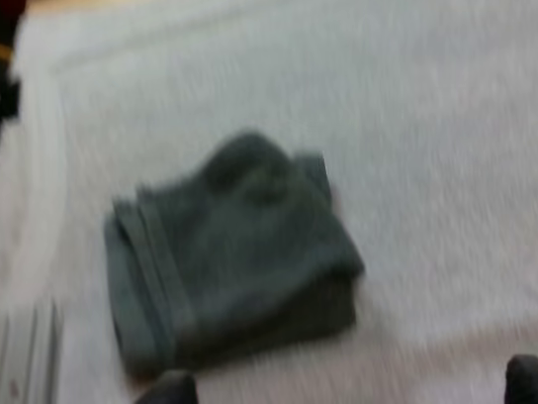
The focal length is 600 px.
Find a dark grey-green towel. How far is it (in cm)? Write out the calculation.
Position in the image: (233, 260)
Opposite edges: (109, 280), (339, 221)
Size in the image = √((339 - 109)² + (280 - 221)²) = 237 px
True size ≈ 14.4 cm
Distance from the camera = focal length × true size / size in the image = 600 × 14.4 / 237 = 36.5 cm
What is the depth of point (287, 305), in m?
0.34
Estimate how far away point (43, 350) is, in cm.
36.4
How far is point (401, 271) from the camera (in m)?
0.36
